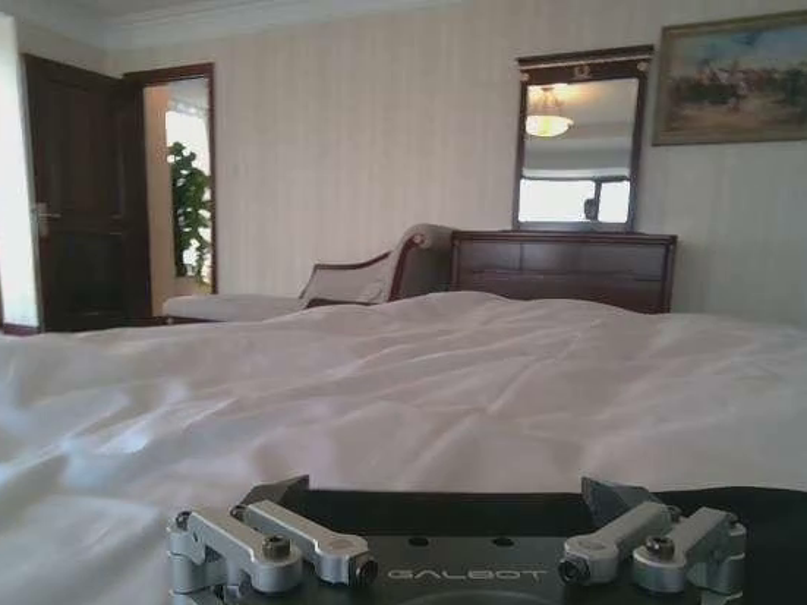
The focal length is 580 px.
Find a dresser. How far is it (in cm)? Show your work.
Pixel: (620, 270)
Opposite edges: (453, 257), (673, 275)
Size in the image = sqrt((673 - 453)**2 + (275 - 257)**2) = 221 px
Real size ~ 113.7 cm
Depth = focal length * real size / size in the image = 580 * 113.7 / 221 = 298.4 cm
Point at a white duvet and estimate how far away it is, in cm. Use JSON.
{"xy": [93, 435], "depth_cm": 36.5}
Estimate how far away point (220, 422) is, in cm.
38.1
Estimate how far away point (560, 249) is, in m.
2.958
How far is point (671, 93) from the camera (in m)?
3.075
